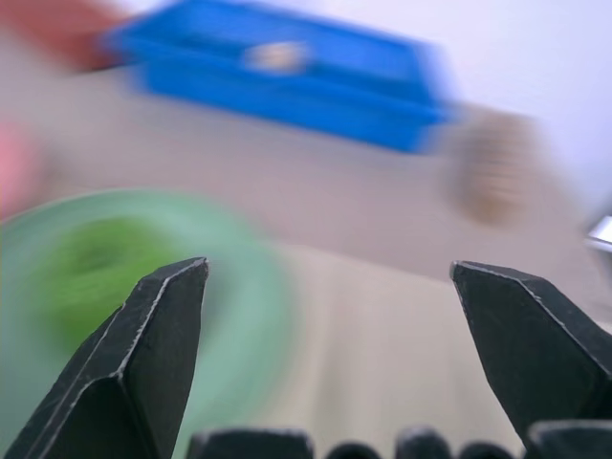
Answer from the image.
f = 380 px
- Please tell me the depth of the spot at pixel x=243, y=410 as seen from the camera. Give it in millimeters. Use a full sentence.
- In camera coordinates, the spot at pixel x=243, y=410 has a depth of 182mm.
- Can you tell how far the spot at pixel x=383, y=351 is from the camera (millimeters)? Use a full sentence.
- From the look of it, the spot at pixel x=383, y=351 is 243mm from the camera.
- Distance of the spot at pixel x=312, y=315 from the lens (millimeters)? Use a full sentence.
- Along the camera's viewing axis, the spot at pixel x=312, y=315 is 252mm out.
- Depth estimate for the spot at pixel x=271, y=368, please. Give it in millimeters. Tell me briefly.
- The depth of the spot at pixel x=271, y=368 is 201mm.
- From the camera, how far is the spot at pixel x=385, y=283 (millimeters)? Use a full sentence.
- The spot at pixel x=385, y=283 has a depth from the camera of 286mm.
